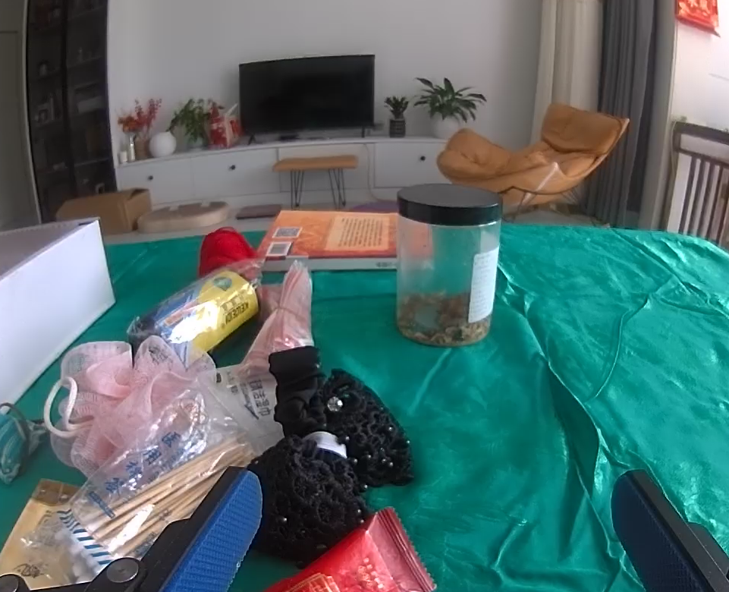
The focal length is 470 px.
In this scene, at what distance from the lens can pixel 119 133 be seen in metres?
2.75

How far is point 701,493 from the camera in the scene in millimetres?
198

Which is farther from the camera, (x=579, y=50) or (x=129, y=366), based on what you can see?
(x=579, y=50)

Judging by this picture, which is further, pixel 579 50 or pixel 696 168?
pixel 579 50

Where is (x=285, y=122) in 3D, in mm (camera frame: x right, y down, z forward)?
(-525, -1107, 2826)

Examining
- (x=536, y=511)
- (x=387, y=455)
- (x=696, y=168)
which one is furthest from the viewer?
(x=696, y=168)

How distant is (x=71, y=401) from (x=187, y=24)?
3.13m

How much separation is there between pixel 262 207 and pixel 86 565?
2.80m

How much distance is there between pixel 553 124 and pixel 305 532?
2.56 m

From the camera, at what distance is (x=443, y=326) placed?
0.36 meters

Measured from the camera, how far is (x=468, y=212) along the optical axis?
1.070ft

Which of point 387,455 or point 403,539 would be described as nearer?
point 403,539

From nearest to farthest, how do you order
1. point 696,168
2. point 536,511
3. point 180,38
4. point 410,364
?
point 536,511, point 410,364, point 696,168, point 180,38

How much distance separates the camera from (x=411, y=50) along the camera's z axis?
263.9 cm

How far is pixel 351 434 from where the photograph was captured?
235mm

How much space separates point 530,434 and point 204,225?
2.60 m

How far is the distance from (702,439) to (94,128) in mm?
3527

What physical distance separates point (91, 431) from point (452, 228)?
272mm

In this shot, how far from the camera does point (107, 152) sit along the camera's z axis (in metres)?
2.81

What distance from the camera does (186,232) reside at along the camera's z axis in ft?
8.33

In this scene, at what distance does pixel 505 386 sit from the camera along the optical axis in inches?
12.24

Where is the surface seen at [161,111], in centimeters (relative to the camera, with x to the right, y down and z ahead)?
(-138.8, -124.8, 277.6)

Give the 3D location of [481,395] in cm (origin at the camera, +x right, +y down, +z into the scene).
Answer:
(7.9, 6.7, 30.4)
